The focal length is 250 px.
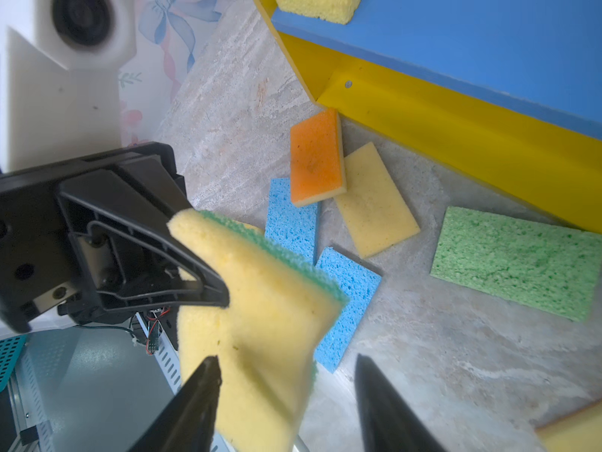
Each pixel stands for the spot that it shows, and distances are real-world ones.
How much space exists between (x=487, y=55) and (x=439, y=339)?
23.8cm

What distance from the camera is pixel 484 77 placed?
0.16 metres

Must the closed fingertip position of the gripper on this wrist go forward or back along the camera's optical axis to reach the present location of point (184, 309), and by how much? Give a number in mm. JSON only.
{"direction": "forward", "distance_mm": 21}

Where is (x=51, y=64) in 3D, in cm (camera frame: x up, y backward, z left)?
(5.8, -9.1, 9.6)

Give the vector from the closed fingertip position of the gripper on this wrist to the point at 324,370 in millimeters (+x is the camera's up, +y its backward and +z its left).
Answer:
(-115, -217, -35)

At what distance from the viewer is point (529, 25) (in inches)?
6.23

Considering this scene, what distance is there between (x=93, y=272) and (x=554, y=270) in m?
0.34

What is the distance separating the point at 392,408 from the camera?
68mm

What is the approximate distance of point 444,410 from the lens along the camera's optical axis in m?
0.26

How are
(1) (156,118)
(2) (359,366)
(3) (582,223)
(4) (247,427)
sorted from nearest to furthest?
(2) (359,366)
(4) (247,427)
(3) (582,223)
(1) (156,118)

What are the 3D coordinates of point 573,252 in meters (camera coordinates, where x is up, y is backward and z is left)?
(-0.021, -0.231, -0.233)

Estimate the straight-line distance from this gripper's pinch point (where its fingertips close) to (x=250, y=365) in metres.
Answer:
0.01

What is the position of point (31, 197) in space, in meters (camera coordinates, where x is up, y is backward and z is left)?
(0.010, -0.091, 0.104)

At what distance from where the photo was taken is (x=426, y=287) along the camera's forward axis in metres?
0.28

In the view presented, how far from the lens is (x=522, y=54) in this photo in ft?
0.52

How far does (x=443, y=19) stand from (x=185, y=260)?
8.57 inches

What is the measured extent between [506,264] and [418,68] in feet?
0.61

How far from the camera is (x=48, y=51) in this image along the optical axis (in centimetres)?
8.3

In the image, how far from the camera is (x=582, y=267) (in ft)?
0.74

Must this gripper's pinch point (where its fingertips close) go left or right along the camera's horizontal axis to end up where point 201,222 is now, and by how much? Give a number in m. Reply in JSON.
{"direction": "left", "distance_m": 0.031}

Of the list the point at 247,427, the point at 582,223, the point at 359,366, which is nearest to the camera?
the point at 359,366

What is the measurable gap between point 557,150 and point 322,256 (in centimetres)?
24.7

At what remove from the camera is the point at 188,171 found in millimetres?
459

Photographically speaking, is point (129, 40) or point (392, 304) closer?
point (129, 40)

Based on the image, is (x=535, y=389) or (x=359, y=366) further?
(x=535, y=389)

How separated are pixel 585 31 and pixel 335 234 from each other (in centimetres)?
24.2

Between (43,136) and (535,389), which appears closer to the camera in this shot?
(43,136)
